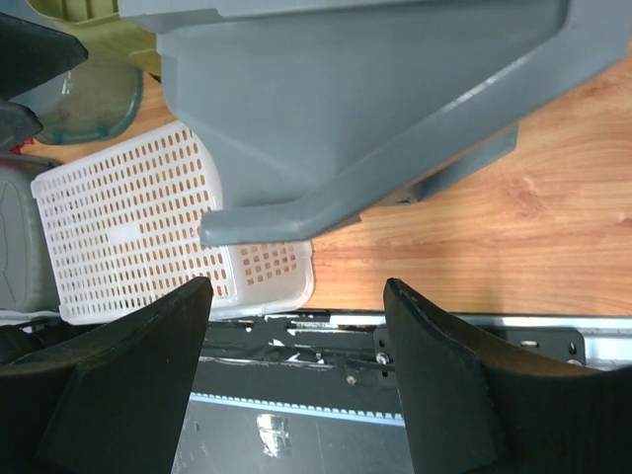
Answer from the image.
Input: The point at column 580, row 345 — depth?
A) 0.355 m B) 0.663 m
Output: A)
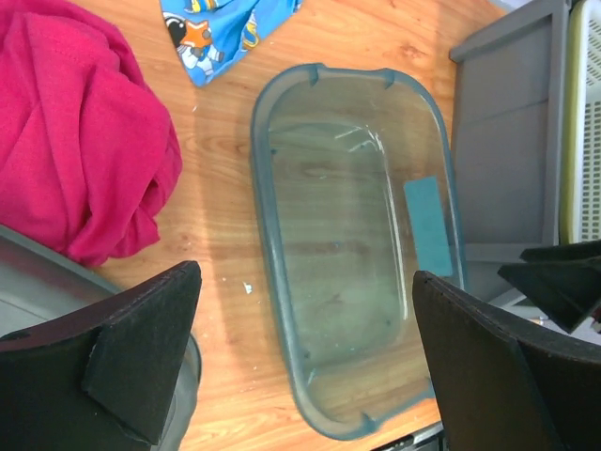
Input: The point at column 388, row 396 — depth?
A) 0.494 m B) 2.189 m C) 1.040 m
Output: A)
